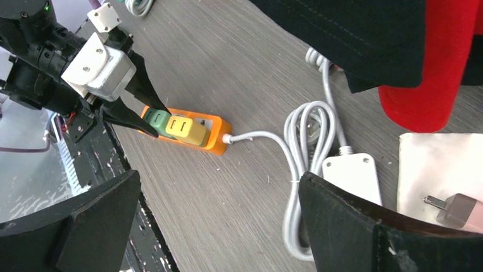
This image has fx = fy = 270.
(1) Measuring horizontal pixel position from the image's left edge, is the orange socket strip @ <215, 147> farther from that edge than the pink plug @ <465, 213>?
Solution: No
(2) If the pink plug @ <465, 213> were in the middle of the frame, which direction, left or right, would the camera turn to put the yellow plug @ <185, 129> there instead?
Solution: Left
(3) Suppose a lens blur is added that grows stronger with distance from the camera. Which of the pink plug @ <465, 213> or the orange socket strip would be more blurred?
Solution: The orange socket strip
